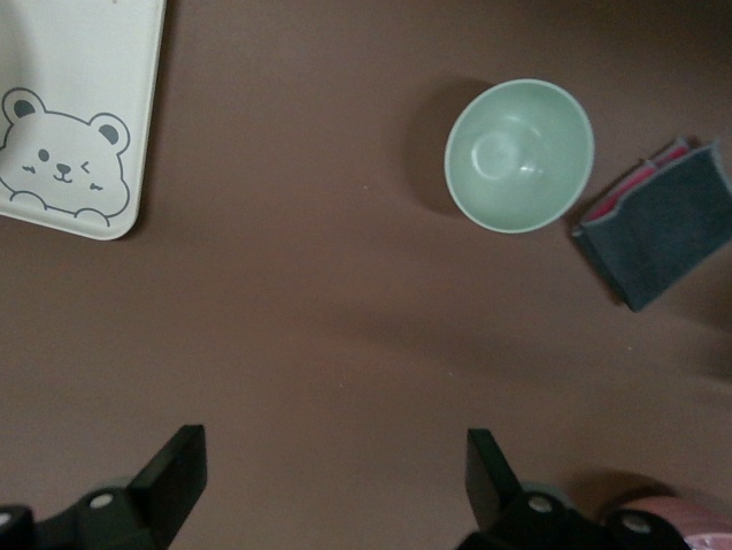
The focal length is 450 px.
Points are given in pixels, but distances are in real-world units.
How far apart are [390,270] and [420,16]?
22.2 centimetres

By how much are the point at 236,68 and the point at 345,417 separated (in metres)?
0.36

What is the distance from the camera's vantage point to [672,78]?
387 millimetres

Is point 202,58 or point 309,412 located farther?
point 309,412

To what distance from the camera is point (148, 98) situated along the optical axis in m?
0.37

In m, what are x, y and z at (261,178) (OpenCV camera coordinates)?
(-0.095, -0.087, 0.404)

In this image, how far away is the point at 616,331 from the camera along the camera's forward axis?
0.47 metres

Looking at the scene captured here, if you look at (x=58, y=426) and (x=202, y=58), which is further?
(x=58, y=426)

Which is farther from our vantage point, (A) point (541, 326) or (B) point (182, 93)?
(A) point (541, 326)

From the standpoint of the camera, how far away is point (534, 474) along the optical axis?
0.52 metres

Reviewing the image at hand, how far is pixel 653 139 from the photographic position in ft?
1.32

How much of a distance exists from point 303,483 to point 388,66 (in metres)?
0.45

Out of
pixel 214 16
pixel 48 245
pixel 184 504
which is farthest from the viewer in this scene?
pixel 48 245

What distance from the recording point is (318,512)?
0.53m

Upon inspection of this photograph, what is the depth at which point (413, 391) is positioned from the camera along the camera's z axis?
48.0 centimetres

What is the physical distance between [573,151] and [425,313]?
0.20 metres

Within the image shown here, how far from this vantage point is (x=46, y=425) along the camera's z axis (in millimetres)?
479

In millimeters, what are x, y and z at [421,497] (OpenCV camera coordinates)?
(66, 266, 527)

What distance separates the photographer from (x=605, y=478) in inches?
20.72

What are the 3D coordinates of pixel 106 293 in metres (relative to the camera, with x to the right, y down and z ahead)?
(-0.254, 0.019, 0.435)

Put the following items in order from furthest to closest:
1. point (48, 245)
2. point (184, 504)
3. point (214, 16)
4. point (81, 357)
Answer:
point (81, 357), point (48, 245), point (214, 16), point (184, 504)

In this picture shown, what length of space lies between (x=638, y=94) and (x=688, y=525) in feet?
1.43

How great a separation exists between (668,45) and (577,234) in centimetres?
17.5
